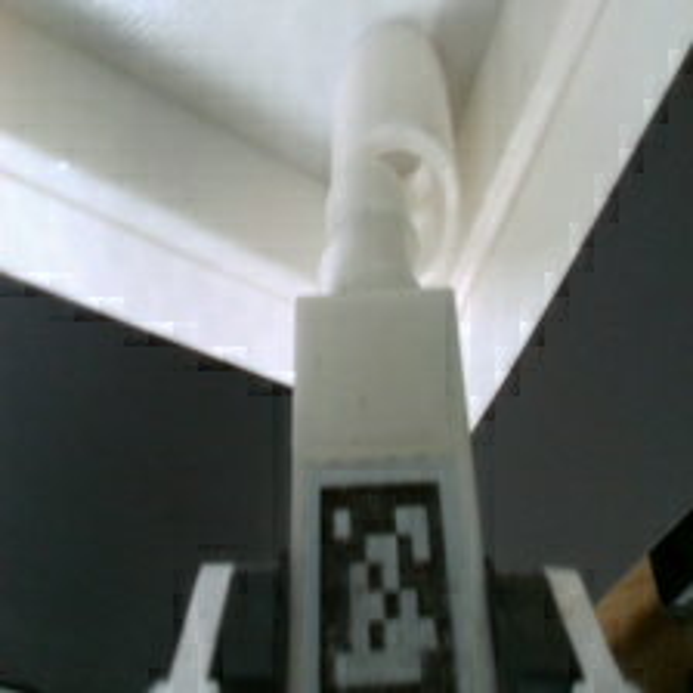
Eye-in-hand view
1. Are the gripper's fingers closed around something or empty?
Closed around a white post
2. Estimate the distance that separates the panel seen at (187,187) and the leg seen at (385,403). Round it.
8 centimeters
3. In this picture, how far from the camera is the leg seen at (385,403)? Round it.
8 centimeters
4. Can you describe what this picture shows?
A gripper holds a white square post with a black-and-white marker on it, its narrow end pointing at a rounded fitting in the corner of a white panel.
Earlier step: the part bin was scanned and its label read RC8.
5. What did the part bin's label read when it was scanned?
The part bin's label read RC8.
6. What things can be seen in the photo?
There is a white post with a black-and-white marker, two gripper fingers, a white panel with raised edges and a rounded fitting in its corner, and a dark surface.
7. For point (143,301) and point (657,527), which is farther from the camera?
Point (657,527)
